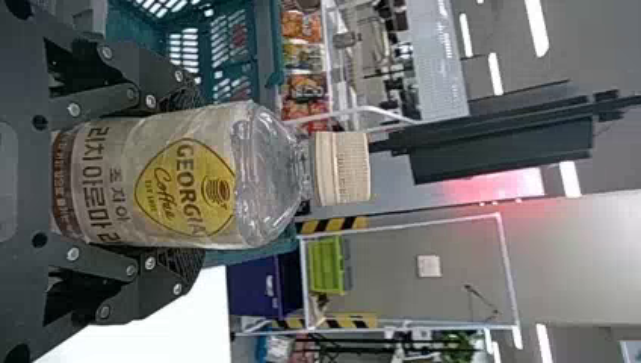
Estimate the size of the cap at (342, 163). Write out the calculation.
Physical span ≈ 3.0 cm
Edges: (342, 133), (342, 203)
Span in pixels = 203 - 133 = 70 px
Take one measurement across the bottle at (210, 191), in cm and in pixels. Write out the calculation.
Physical span ≈ 5.4 cm
Edges: (206, 108), (213, 247)
Span in pixels = √((213 - 206)² + (247 - 108)²) = 139 px
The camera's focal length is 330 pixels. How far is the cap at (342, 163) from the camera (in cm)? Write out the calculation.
Depth = focal length · physical span / span in pixels = 330 · 3.0 / 70 = 14.1 cm
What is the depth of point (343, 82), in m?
1.613
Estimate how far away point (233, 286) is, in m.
1.923
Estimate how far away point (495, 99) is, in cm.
144.6
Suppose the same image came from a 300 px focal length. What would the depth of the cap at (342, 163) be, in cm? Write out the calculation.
Depth = focal length · physical span / span in pixels = 300 · 3.0 / 70 = 12.9 cm
